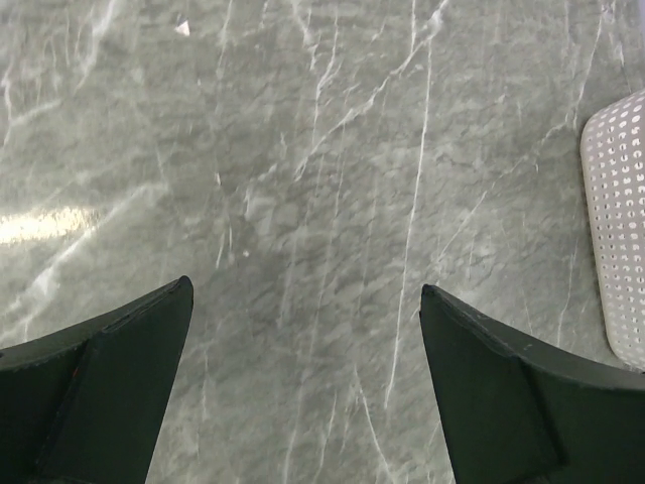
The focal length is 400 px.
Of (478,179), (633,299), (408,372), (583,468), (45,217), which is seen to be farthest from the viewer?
(633,299)

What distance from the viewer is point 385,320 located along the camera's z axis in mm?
330

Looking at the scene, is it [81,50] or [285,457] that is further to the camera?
[285,457]

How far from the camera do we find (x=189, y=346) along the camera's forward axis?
0.262 m

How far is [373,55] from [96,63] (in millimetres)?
211

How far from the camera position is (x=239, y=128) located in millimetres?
282

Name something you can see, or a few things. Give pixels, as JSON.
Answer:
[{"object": "white mesh basket", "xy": [619, 233]}]

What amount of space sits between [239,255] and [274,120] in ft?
0.341

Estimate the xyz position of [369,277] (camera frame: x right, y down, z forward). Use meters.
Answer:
(0.040, 0.027, 0.325)

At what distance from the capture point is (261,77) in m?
0.290

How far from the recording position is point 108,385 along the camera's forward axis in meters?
0.092

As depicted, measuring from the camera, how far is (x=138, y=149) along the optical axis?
0.252m

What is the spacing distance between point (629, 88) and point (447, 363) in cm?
58.2

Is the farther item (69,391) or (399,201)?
(399,201)

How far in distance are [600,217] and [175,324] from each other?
1.573ft

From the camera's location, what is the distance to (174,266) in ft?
0.852

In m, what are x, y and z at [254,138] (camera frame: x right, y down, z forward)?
(-0.048, -0.077, 0.286)

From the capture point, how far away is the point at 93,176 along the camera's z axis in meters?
0.241
